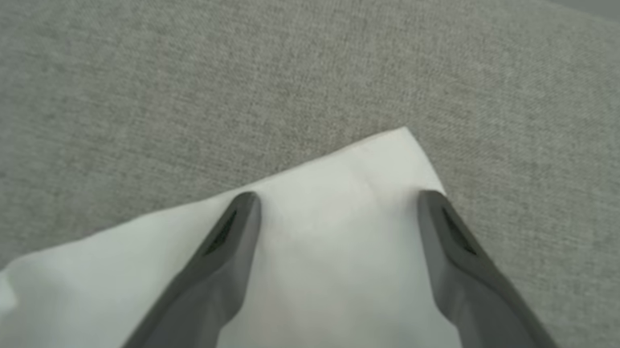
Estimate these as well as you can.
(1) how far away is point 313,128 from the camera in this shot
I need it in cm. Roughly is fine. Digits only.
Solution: 12
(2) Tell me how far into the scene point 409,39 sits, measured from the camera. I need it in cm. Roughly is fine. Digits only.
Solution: 14
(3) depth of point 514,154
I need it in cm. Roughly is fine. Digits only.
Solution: 13
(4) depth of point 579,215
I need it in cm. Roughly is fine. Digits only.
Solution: 12
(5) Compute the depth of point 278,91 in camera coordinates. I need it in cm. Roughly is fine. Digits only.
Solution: 13
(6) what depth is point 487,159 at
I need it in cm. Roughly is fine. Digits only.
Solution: 13
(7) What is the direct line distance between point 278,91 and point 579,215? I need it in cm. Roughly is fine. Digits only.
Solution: 10
